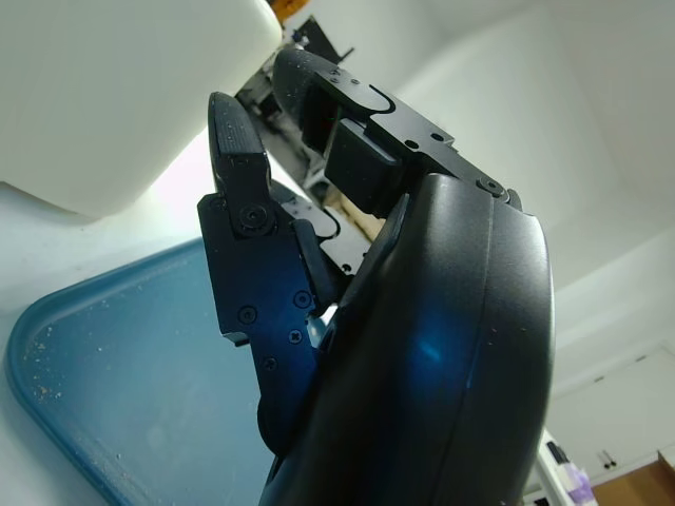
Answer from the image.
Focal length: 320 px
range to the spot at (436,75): 3.4 metres
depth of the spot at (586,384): 3.5 metres
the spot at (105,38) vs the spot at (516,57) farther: the spot at (516,57)
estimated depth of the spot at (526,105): 3.3 metres
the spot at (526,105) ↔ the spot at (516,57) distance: 0.5 metres
